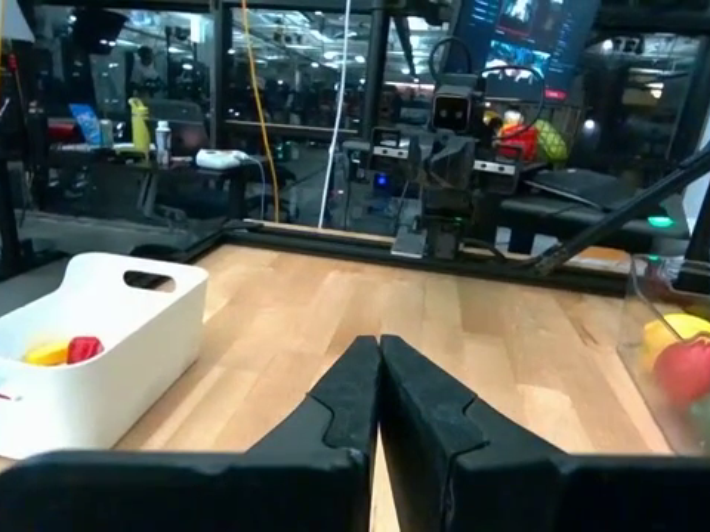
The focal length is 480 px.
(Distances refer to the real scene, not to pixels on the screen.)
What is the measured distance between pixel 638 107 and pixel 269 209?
9.074 feet

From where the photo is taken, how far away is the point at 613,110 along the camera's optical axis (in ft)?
11.568

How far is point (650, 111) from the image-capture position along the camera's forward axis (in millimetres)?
3472

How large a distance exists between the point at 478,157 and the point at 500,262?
0.252 m

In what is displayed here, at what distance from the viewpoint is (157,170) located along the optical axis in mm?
2341

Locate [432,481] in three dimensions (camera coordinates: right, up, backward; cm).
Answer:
(1.1, -2.9, -6.5)

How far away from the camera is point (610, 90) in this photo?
11.472 feet

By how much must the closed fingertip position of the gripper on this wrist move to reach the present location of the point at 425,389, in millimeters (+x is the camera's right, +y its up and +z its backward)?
(5, 0, 32)

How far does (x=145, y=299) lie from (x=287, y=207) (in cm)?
274.4

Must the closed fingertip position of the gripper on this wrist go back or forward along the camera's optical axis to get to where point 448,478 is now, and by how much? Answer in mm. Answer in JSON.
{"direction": "back", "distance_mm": 51}

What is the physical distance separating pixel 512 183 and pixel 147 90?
3.364 metres

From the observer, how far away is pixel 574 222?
102.8 cm

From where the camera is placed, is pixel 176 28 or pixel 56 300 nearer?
pixel 56 300

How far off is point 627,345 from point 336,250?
1.409ft

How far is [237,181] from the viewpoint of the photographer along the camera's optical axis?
2206 mm

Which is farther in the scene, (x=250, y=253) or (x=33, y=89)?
(x=33, y=89)

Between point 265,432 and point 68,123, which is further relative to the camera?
point 68,123

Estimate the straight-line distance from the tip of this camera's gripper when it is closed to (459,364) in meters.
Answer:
0.401

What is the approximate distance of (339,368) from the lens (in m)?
0.086

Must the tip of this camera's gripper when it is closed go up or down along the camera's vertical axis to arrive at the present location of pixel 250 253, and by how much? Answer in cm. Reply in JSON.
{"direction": "up", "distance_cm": 4.0}

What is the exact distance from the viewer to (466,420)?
67 millimetres

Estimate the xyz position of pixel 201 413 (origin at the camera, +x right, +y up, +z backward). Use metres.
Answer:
(-0.123, -0.118, -0.377)

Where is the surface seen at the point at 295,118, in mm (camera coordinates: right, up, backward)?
(-410, 998, -3244)

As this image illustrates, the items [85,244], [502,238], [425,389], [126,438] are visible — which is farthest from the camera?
[85,244]

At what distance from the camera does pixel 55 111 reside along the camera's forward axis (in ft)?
8.337

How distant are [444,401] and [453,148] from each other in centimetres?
51.4

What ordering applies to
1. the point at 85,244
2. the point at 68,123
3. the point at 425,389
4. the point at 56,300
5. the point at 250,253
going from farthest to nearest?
the point at 85,244, the point at 68,123, the point at 250,253, the point at 56,300, the point at 425,389
